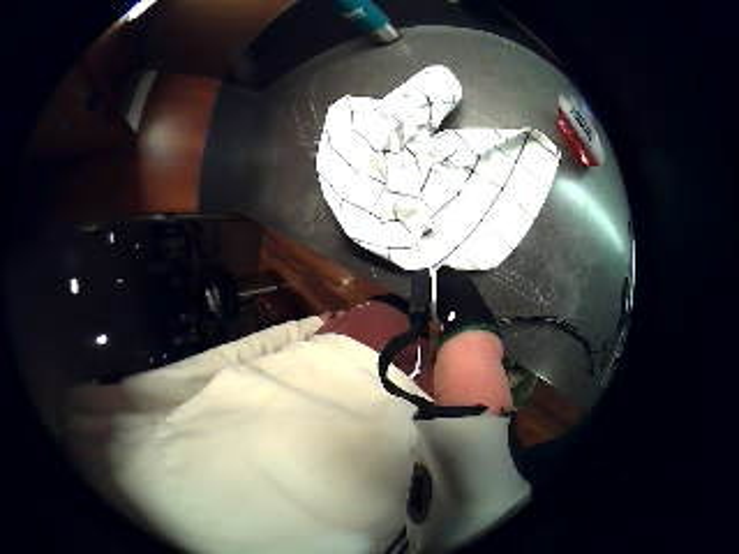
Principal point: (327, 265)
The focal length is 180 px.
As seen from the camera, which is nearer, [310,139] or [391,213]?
[391,213]

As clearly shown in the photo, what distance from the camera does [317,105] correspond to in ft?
1.165

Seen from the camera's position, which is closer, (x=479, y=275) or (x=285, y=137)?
(x=479, y=275)

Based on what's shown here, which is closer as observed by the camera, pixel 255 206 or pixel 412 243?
pixel 412 243

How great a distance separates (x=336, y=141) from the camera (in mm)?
271

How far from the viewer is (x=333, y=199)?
0.297m

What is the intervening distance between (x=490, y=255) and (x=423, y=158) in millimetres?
157

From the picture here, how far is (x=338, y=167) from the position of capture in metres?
0.281

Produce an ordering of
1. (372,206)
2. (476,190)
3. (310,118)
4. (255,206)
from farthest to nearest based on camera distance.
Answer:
1. (255,206)
2. (310,118)
3. (372,206)
4. (476,190)

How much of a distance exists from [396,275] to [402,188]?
0.468 ft

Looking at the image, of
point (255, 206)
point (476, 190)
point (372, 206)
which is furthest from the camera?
point (255, 206)

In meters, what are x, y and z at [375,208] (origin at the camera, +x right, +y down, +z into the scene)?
(0.073, -0.087, 0.266)

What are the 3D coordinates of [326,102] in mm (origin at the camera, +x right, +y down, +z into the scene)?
(-3, -394, 337)

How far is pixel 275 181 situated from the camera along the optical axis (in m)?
0.491

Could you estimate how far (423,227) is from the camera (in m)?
0.227

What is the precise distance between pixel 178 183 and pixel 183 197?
2.24 inches

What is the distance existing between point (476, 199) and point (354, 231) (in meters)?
0.186

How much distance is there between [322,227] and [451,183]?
0.871ft

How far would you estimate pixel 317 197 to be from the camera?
1.284 feet

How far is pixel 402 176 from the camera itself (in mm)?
218

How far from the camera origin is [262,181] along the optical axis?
0.543 m

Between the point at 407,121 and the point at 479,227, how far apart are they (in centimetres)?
16.9

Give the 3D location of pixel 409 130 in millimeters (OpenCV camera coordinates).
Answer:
(109, -180, 189)
